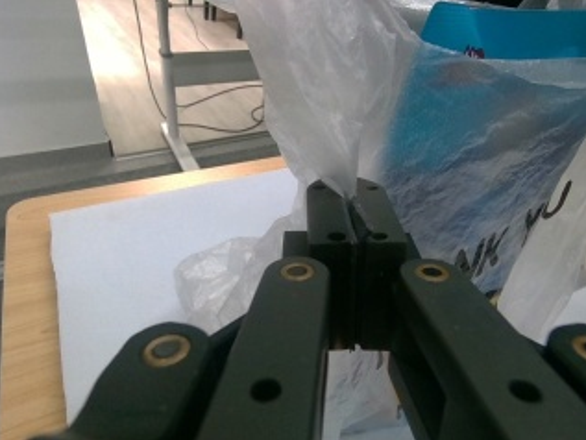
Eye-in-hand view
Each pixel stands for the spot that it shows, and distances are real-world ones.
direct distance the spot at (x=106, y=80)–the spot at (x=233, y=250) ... 232 centimetres
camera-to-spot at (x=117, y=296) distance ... 35 centimetres
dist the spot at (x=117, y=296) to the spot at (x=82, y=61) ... 143 centimetres
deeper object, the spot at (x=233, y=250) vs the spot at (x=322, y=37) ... the spot at (x=233, y=250)
